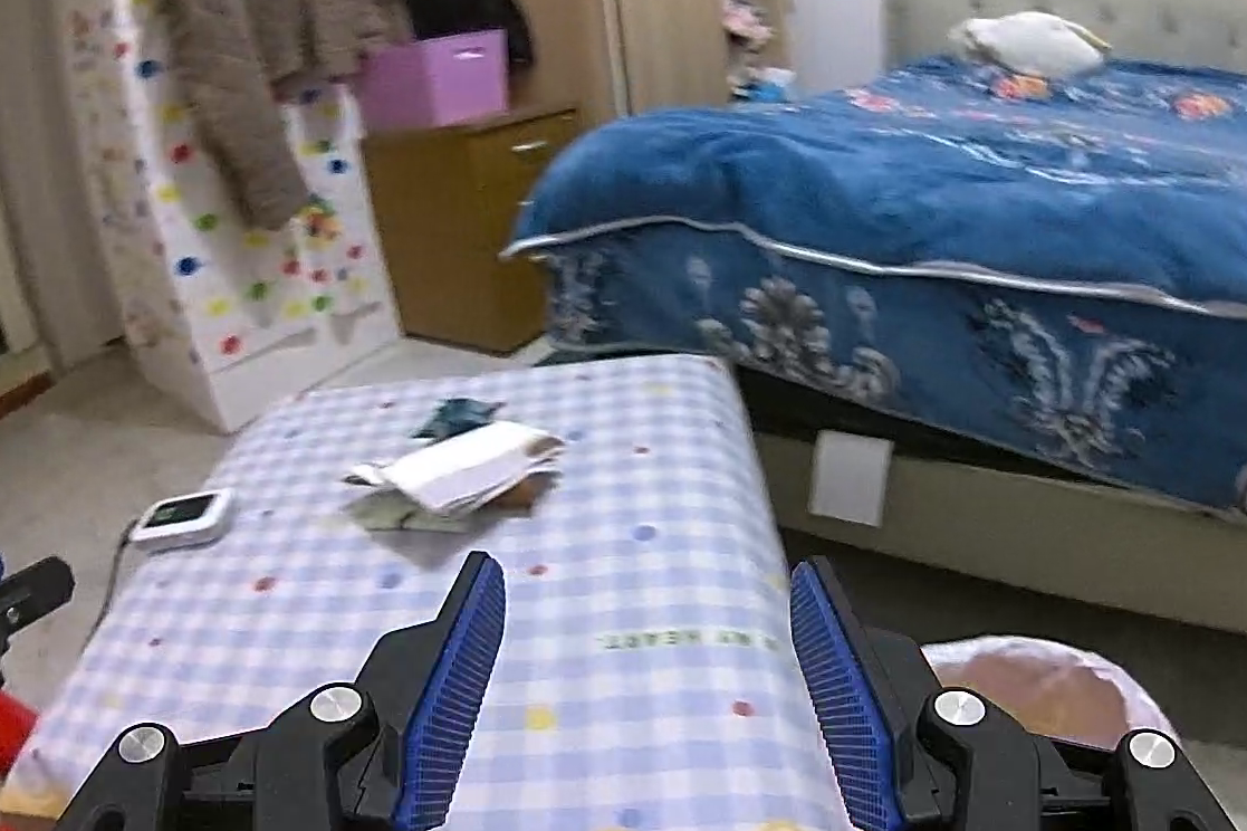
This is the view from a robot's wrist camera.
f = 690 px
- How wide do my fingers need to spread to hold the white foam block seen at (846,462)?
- ~8.2 centimeters
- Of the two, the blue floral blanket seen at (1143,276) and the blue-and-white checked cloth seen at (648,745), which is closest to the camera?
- the blue-and-white checked cloth
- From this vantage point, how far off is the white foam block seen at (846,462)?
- ~72.7 centimeters
